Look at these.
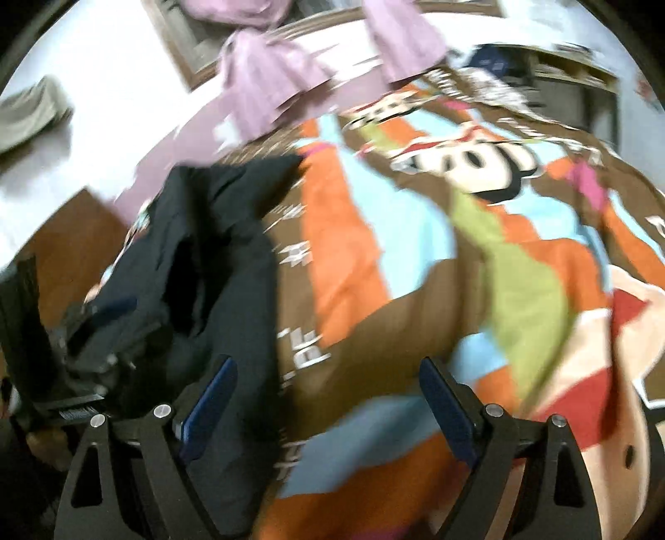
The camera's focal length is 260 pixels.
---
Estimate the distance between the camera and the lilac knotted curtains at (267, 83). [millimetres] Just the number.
798
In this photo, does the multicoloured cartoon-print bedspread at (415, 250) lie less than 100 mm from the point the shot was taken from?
Nope.
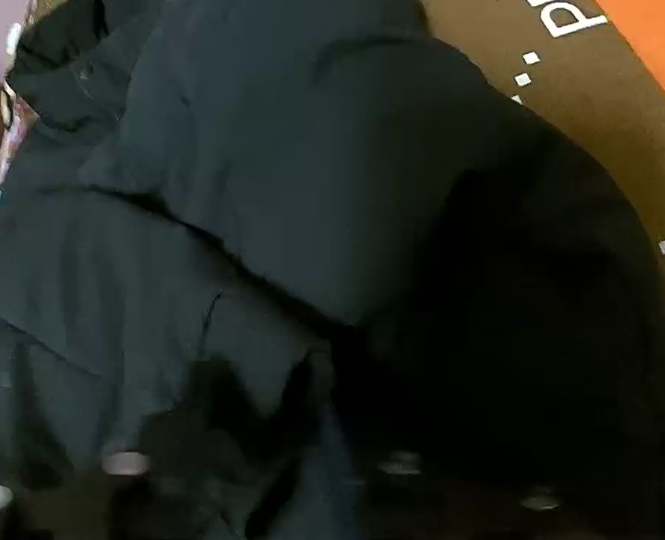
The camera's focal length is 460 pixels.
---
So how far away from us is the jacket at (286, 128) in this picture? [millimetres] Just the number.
128
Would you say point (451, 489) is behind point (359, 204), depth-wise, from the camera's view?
Nope.
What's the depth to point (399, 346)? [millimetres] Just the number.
114
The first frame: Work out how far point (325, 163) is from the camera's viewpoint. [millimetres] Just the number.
404
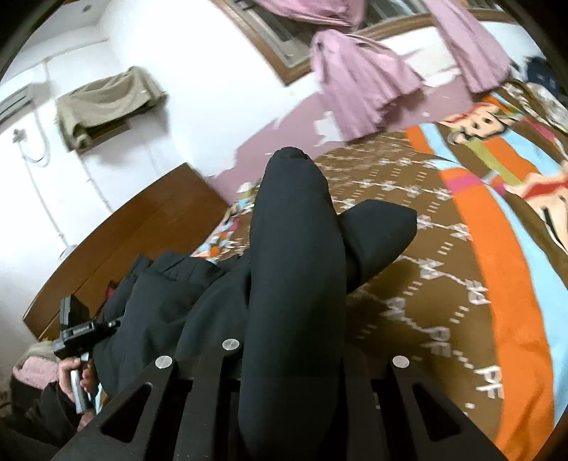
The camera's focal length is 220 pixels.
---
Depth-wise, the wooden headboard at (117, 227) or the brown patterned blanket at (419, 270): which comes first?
brown patterned blanket
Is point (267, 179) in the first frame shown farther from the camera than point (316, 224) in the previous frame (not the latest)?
Yep.
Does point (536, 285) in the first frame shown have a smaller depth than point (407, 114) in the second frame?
Nope.
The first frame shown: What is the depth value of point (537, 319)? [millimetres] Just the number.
139
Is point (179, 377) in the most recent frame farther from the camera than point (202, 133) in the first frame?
Nope.
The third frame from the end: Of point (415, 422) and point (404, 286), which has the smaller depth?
point (415, 422)
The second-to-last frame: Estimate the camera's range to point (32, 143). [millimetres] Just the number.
376
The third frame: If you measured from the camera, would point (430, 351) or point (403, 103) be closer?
point (430, 351)
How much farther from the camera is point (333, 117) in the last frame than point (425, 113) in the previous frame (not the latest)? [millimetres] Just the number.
804
